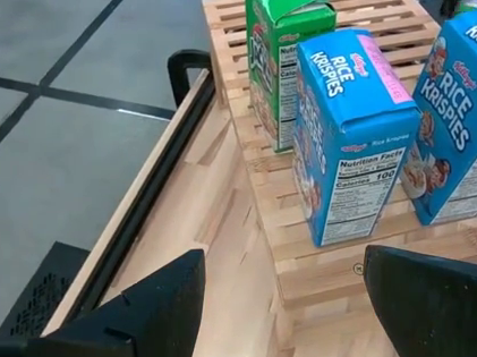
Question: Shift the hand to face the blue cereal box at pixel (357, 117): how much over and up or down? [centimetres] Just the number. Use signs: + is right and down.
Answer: [+3.7, -3.5]

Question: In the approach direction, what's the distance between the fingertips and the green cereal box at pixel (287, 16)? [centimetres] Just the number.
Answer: 13.4

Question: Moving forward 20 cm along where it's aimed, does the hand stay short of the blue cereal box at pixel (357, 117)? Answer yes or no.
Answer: No

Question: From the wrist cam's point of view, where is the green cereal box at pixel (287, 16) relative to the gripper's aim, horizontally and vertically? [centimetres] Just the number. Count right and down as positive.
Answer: [+1.1, -8.3]

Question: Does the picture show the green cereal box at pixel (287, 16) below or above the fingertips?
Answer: Above

